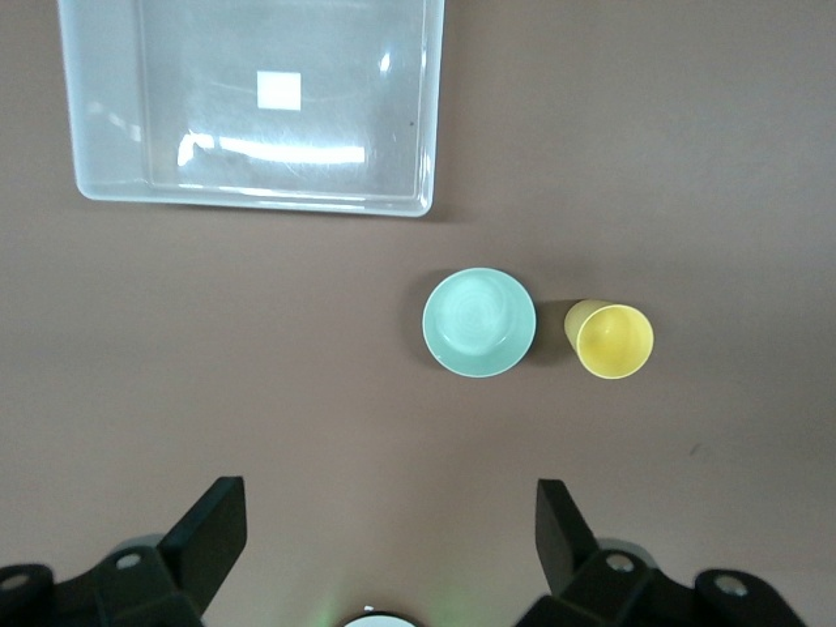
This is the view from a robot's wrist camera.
(1) If the end effector should aim straight at the mint-green bowl at (x=480, y=319), what in-plane move is needed? Answer in centimetres. No need to be exact.
Solution: right by 8, up by 3
(2) How far are the gripper fingertips from the yellow cup at (x=610, y=336)? Answer in centimetres. No need to be exact. Digits only.
Solution: 45
(3) What is the depth value of the mint-green bowl at (x=480, y=319)? Answer in centimetres. No need to be exact. Digits only.
Solution: 58
